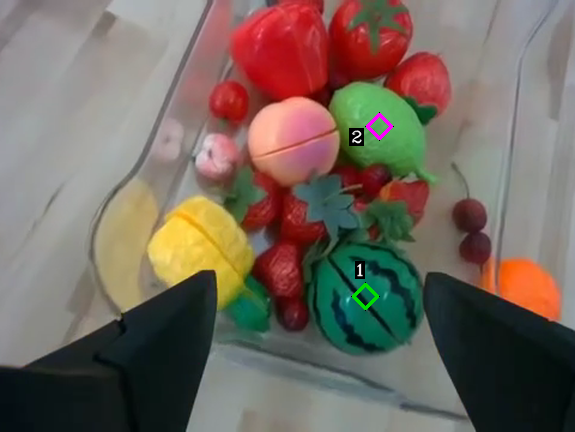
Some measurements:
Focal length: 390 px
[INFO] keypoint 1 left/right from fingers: right: 1.1 inches
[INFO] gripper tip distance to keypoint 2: 5.8 inches
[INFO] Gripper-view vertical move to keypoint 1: down
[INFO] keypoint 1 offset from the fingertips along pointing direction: 2.6 inches
